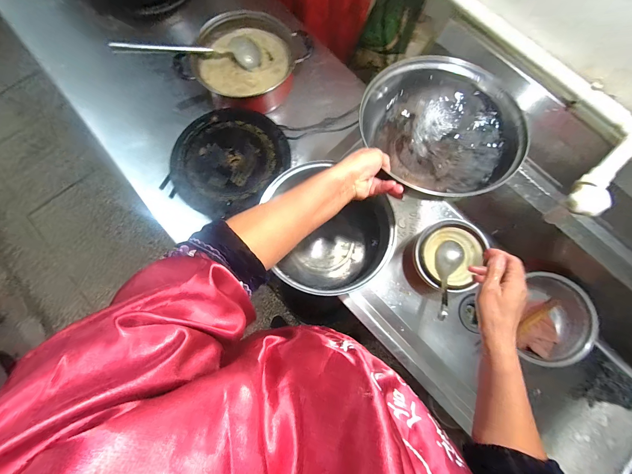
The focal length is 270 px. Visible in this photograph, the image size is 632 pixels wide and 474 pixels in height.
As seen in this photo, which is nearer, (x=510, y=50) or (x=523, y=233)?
(x=510, y=50)

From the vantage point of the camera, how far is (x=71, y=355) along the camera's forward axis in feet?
0.523

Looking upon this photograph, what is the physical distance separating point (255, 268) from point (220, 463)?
208 millimetres

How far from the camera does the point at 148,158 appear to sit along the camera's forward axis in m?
0.735

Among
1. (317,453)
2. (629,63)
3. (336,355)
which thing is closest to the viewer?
(317,453)

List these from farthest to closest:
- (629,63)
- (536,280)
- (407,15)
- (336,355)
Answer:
(536,280) > (407,15) > (629,63) > (336,355)

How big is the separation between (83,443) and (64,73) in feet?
3.553

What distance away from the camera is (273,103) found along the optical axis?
29.61 inches

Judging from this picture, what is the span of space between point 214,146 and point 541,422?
48.65 inches

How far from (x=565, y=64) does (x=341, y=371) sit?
2.325 feet

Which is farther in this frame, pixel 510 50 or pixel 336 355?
pixel 510 50

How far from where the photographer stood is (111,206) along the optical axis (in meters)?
1.474

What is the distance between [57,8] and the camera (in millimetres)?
855

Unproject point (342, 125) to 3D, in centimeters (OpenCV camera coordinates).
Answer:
(7.0, -29.3, 70.0)

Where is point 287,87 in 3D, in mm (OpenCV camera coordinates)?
(-81, -421, 751)

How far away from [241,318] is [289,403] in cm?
8.4

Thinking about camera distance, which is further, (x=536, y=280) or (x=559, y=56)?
(x=536, y=280)

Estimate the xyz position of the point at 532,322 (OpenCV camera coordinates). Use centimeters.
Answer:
(59.5, 23.4, 73.3)

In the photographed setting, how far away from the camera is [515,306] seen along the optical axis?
365 millimetres

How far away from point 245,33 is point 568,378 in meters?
1.370

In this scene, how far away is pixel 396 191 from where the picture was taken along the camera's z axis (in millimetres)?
390

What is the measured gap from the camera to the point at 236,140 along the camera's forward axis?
644 millimetres

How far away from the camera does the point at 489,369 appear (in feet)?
1.196
